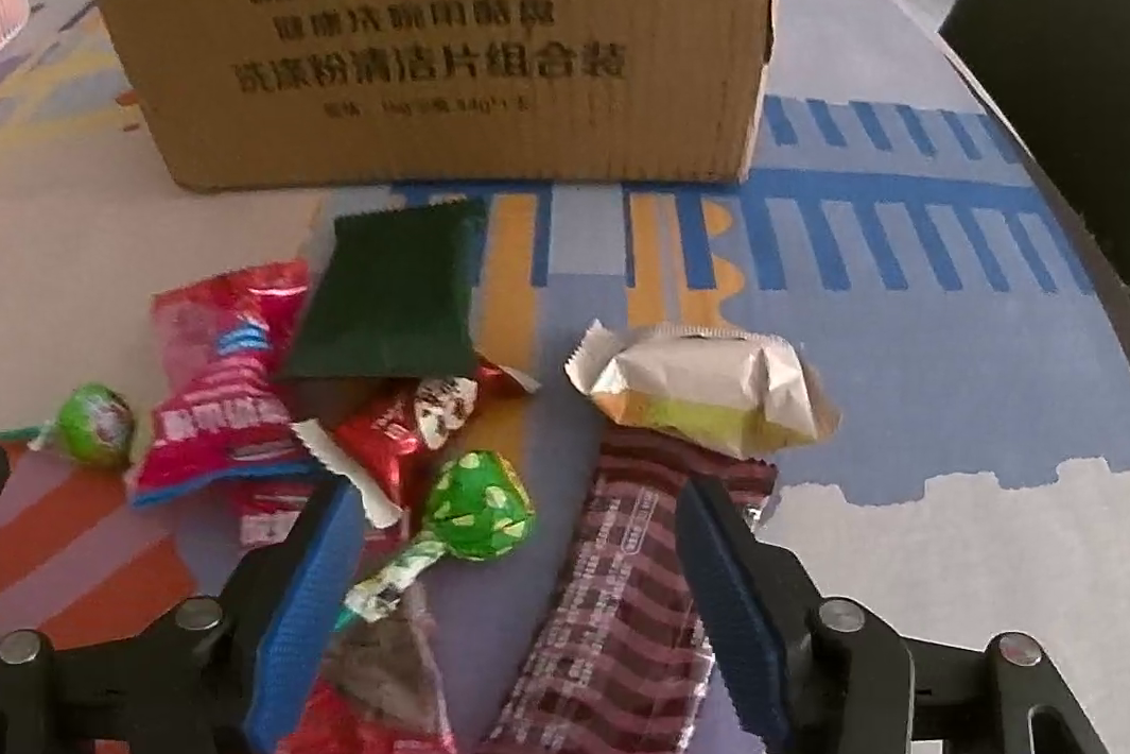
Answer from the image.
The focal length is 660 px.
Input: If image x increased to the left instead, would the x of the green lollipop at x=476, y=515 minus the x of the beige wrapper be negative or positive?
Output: positive
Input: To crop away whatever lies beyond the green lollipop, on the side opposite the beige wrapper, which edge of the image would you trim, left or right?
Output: left
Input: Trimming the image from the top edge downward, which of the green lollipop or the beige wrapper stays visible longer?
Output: the green lollipop
